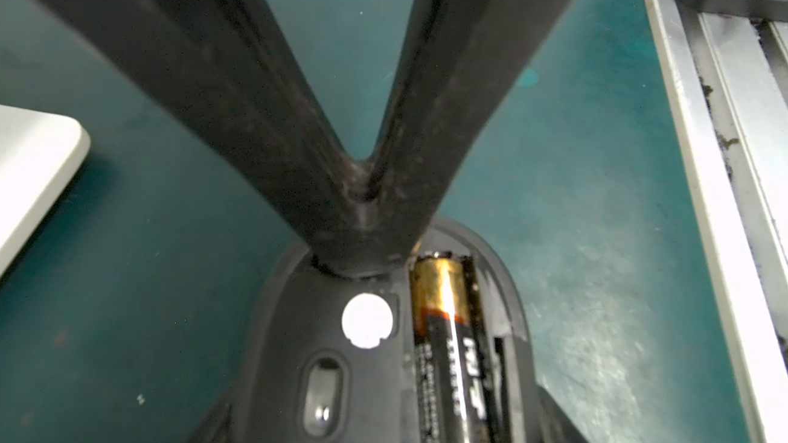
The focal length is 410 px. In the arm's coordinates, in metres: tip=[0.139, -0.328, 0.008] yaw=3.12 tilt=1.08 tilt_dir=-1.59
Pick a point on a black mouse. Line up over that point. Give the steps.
Black mouse: at (352, 392)
Where the gripper would land: (387, 409)
Error right in the picture: about -0.006 m
Error up in the picture: about -0.001 m
Picture right, in the arm's axes = (cos(yaw), sin(yaw)) = (cos(3.12), sin(3.12)) = (-1.000, 0.022)
Picture up, in the arm's axes = (-sin(yaw), cos(yaw)) = (-0.022, -1.000)
Move = error right * picture right + error up * picture up = -0.006 * (-1.000, 0.022) + (-0.001) * (-0.022, -1.000) = (0.006, 0.001) m
Target = tip + move = (0.139, -0.328) + (0.006, 0.001) = (0.145, -0.327) m
Length of the move = sqrt(0.006^2 + 0.001^2) = 0.006 m
Lined up already (within 0.02 m)? 0.006 < 0.02, so yes
